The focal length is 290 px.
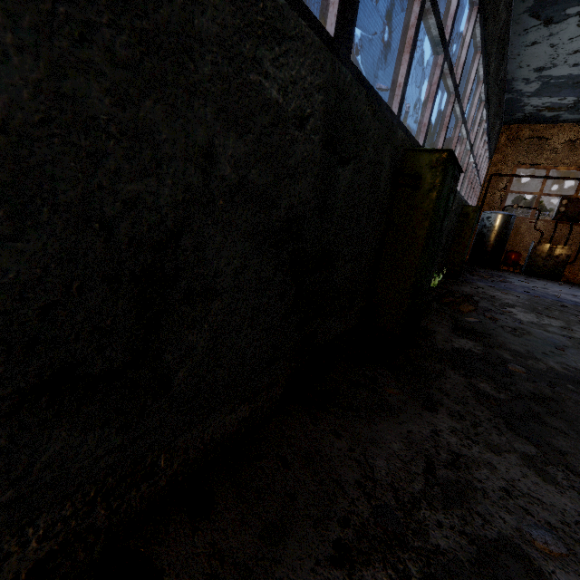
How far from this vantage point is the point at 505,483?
211 cm

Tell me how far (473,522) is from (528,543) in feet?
0.97

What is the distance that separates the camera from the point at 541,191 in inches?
552

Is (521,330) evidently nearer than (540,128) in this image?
Yes

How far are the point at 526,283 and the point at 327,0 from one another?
536 inches

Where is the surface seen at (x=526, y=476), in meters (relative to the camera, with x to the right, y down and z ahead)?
(1.79, 1.41, 2.20)

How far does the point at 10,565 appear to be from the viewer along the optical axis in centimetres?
103

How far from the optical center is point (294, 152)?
5.57 ft

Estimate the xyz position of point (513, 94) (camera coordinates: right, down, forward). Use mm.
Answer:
(8618, -7534, 11188)

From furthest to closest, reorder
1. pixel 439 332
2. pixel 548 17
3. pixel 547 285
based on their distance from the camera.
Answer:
pixel 547 285, pixel 548 17, pixel 439 332

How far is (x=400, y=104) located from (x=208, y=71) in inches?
98.4

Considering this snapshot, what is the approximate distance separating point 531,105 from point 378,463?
52.8ft

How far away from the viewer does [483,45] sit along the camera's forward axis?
18.0 feet

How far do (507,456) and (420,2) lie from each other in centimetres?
405

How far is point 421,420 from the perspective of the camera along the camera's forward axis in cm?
266

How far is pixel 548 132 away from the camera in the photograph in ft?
44.4

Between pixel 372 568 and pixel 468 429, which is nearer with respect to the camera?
pixel 372 568

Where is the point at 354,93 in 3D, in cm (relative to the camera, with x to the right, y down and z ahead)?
(46, -140, 207)

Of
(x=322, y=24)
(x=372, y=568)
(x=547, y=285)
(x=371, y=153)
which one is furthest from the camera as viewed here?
(x=547, y=285)

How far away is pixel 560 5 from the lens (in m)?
6.68

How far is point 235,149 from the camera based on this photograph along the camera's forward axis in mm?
1338

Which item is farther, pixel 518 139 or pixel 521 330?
pixel 518 139

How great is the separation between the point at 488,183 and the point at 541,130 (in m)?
3.03
